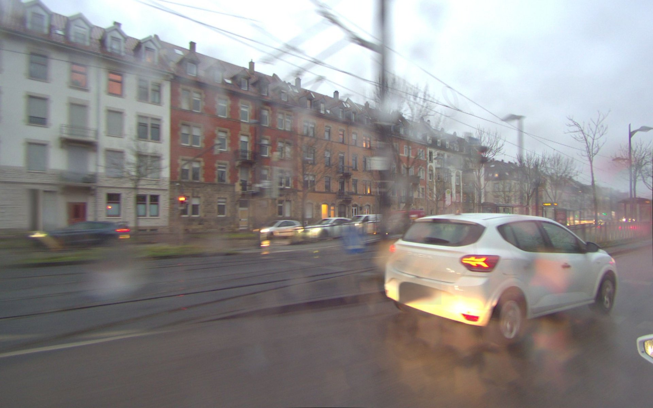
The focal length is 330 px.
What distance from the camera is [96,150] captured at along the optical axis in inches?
1139

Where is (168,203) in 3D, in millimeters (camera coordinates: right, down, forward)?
(-15760, -255, 32789)

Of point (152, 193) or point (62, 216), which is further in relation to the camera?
point (152, 193)

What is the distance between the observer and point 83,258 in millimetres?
10484

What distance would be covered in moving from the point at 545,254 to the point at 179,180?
34.3 m

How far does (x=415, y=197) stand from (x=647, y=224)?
1482 inches

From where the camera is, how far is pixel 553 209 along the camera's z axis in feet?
165

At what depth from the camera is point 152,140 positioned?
3188cm

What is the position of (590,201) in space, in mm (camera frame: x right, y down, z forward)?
(12560, -244, 16108)

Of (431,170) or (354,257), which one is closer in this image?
(354,257)

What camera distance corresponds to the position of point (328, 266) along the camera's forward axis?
6.67 meters

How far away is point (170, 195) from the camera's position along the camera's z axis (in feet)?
108

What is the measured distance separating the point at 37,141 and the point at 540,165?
4851 centimetres

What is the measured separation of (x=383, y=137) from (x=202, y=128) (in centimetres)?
3251

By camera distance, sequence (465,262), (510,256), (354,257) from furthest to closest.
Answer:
1. (354,257)
2. (510,256)
3. (465,262)

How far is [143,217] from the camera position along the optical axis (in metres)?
31.3

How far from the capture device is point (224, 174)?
3690 cm

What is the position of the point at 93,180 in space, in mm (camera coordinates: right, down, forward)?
(-19768, -2115, 28057)

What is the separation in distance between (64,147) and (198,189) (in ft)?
37.1

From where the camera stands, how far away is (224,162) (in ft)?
121

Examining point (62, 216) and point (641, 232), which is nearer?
point (641, 232)

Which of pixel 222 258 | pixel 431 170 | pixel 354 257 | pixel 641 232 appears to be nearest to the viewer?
pixel 354 257

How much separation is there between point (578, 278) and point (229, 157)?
36.1 m
